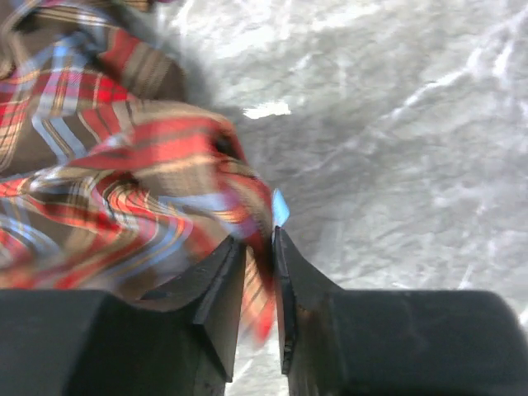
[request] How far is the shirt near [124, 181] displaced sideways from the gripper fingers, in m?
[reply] left by 0.089
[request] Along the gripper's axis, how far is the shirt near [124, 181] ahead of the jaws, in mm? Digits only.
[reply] 58
